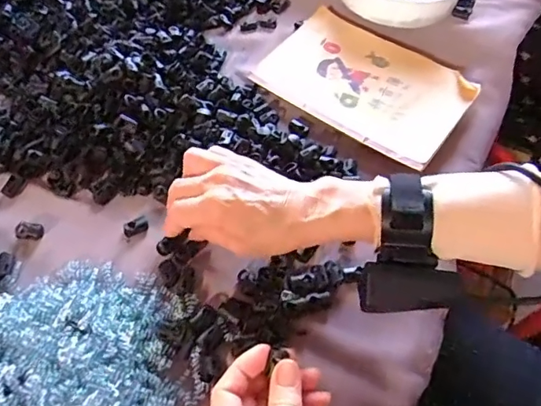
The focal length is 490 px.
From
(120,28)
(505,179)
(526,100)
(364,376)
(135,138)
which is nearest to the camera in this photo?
(505,179)

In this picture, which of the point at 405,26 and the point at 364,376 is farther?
the point at 405,26

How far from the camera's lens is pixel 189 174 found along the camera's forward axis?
1.310 feet

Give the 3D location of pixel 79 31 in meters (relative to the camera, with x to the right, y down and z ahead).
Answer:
(-0.202, -0.183, 0.513)

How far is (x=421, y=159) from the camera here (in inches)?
17.88

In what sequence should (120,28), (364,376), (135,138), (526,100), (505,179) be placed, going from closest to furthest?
(505,179) → (364,376) → (135,138) → (120,28) → (526,100)

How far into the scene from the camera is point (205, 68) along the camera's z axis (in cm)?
52.5

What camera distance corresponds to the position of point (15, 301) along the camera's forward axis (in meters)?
0.381

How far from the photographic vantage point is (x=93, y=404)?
338mm

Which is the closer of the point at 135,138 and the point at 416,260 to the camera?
the point at 416,260

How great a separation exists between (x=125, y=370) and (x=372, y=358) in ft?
0.583

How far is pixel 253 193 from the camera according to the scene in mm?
367

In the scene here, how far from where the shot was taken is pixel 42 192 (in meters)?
0.445

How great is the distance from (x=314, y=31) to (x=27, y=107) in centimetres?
31.4

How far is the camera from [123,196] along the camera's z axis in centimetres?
45.1

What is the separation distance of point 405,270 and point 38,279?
0.925ft

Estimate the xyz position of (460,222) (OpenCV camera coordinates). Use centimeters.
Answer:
(13.2, 1.3, 34.0)

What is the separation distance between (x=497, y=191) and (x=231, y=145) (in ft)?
0.743

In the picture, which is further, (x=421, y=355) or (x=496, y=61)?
(x=496, y=61)

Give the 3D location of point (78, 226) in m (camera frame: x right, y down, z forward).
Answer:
(-0.164, 0.019, 0.433)

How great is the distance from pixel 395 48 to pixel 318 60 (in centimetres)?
9.2

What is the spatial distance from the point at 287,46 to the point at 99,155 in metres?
0.239

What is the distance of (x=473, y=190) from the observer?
0.341m
